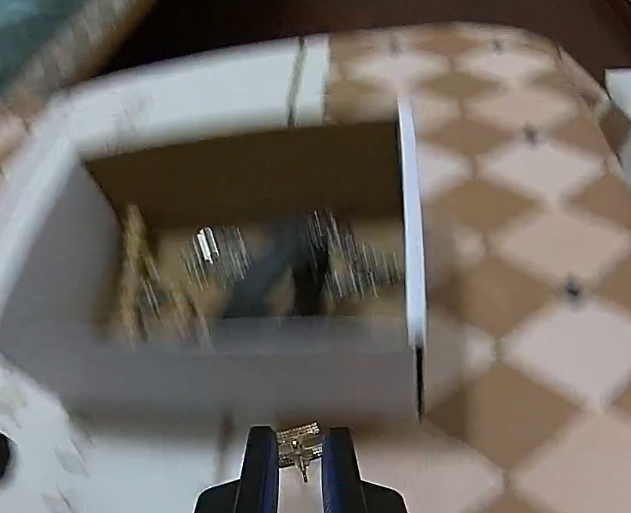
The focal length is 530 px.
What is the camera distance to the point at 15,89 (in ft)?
1.750

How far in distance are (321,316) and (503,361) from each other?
0.084 m

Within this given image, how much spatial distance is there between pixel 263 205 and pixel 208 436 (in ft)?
0.404

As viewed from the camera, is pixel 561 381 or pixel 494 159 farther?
pixel 494 159

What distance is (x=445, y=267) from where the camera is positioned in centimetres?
25.0

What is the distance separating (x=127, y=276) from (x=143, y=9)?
0.837 metres

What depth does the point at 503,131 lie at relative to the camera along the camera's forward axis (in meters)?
0.306

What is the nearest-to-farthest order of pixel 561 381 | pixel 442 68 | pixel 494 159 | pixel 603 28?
pixel 561 381 → pixel 494 159 → pixel 442 68 → pixel 603 28

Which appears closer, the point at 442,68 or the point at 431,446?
the point at 431,446

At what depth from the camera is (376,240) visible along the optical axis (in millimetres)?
265

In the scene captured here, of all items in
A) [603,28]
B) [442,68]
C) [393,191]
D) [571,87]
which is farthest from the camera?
[603,28]

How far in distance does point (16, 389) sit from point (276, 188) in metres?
0.177

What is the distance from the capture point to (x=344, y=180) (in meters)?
0.259

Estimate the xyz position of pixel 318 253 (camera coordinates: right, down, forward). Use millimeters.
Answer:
(1, -1, 210)

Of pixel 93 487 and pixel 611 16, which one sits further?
pixel 611 16

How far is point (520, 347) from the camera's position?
0.708 ft

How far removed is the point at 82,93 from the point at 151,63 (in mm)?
1066

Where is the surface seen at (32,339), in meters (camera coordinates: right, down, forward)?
(-0.107, 0.030, 0.179)

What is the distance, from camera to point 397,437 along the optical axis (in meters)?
0.201

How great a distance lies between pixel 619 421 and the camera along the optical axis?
0.183 meters

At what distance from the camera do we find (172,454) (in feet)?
0.697

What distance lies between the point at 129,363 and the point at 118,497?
6.9 centimetres

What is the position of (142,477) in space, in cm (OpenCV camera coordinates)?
(-7.5, 9.5, 20.7)
